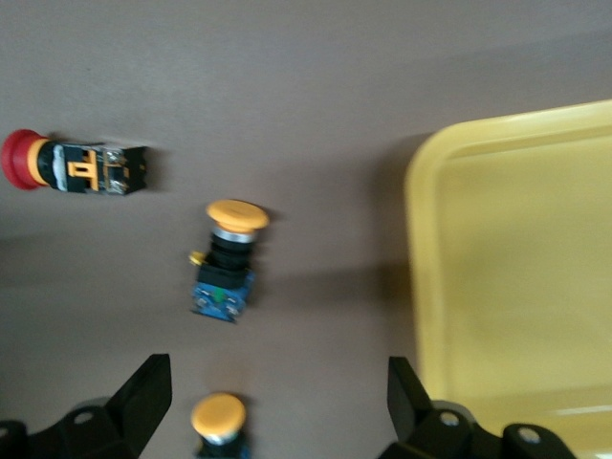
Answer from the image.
**Give the two-axis move, ignoring depth, that centers the gripper on the yellow tray at x=516, y=269. In cm, please. Just the number. Use signs: + is right and down.**
(16.0, -2.1)

**For a student exercise: find the displacement, in the gripper frame, from the fingertips to the red cap at x=19, y=160. In cm, please. Just the number. Use signs: + is right and down and forward.**
(-16.6, -9.6, 7.5)

**How much more must the gripper move forward for its fingers to be level with the yellow tray at x=516, y=269? In cm, please. Just the number.**
10.0

